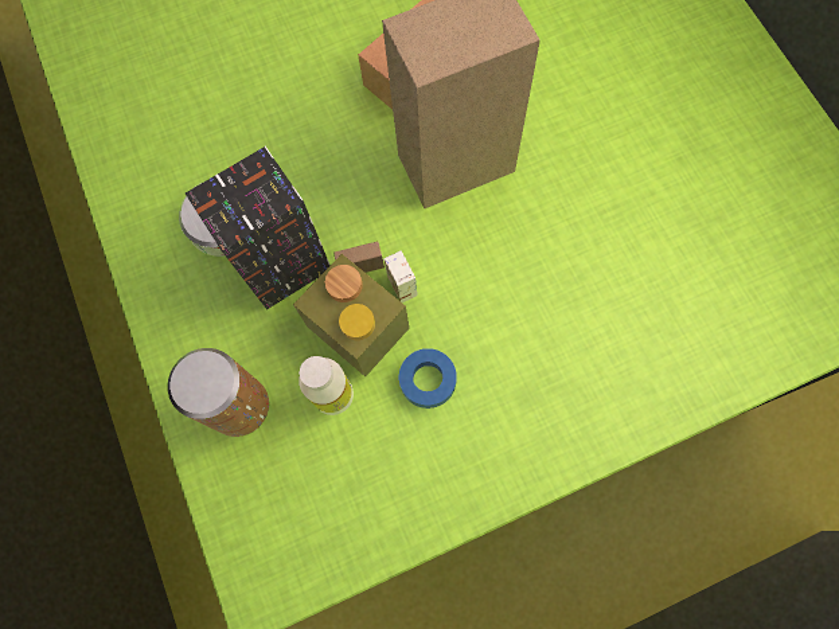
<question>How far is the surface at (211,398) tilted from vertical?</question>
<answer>90°</answer>
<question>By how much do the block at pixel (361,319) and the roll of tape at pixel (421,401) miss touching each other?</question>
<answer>1 in</answer>
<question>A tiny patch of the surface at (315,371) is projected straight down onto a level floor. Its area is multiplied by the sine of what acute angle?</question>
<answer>90°</answer>
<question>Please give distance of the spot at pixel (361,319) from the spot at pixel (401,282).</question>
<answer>3 in</answer>
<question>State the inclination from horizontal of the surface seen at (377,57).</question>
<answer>1°</answer>
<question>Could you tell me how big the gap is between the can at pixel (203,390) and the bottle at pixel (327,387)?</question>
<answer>2 in</answer>
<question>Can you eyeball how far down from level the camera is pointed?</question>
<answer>72°</answer>
